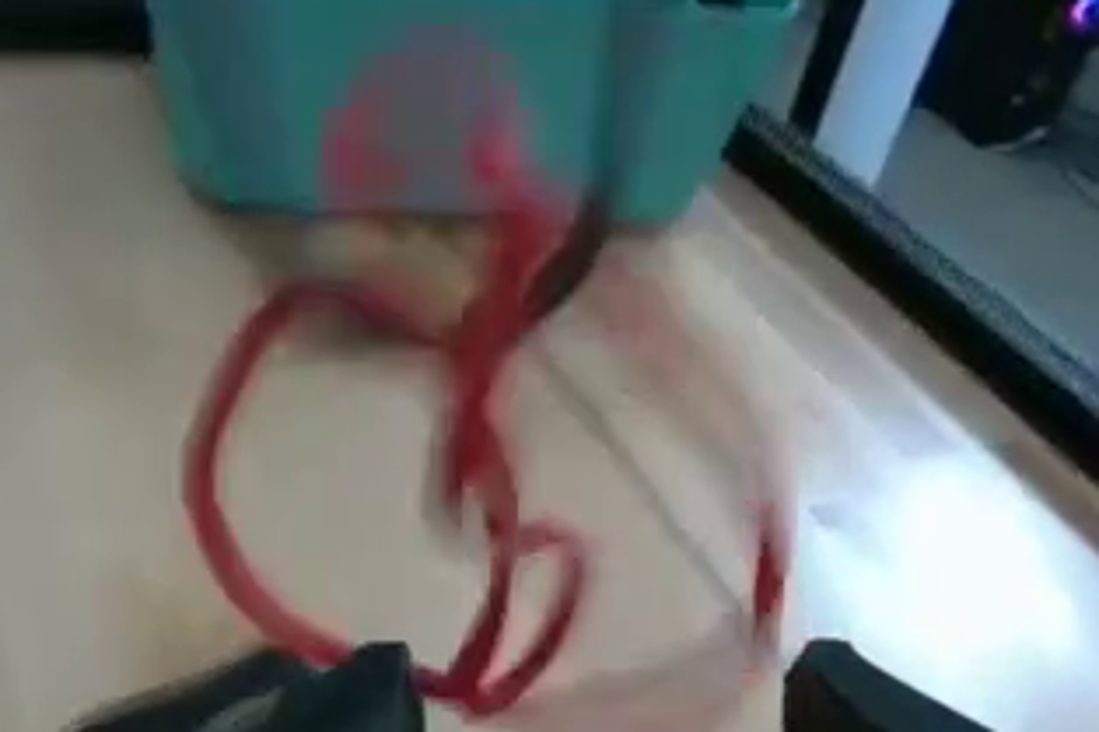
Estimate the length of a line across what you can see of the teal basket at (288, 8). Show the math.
True size ≈ 18.7 cm
Opposite edges: (155, 54), (782, 54)
Apparent size = 782 - 155 = 627 px
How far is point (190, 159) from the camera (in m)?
0.343
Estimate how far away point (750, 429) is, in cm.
31.6
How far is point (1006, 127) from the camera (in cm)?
281.1
